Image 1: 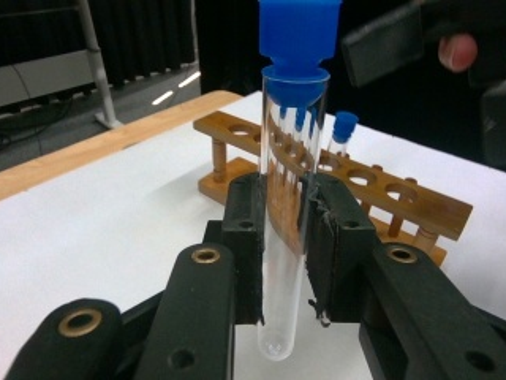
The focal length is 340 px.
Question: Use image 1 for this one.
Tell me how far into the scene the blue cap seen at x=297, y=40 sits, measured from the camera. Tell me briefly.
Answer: Somewhere near 5.9 cm.

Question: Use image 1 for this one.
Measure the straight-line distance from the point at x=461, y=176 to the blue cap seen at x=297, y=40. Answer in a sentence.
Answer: The distance is about 42.9 cm.

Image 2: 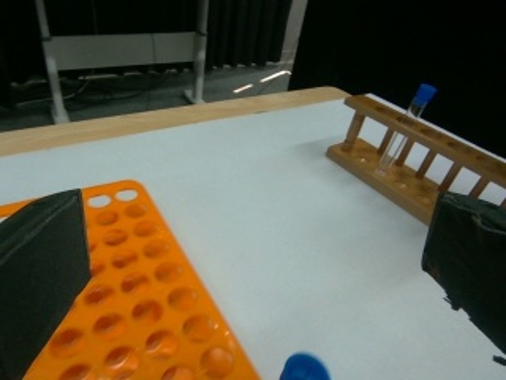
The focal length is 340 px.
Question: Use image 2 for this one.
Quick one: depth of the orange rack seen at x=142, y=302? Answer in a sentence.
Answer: It's 20.4 cm away.

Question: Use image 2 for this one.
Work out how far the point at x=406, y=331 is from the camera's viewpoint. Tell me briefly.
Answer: Roughly 28.0 cm.

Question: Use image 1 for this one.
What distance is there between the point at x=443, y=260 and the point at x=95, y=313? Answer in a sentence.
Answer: They're about 31.7 cm apart.

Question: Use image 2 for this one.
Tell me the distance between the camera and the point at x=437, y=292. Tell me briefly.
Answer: About 32.0 cm.

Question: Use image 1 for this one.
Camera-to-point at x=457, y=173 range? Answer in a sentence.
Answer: I'd say 41.9 cm.

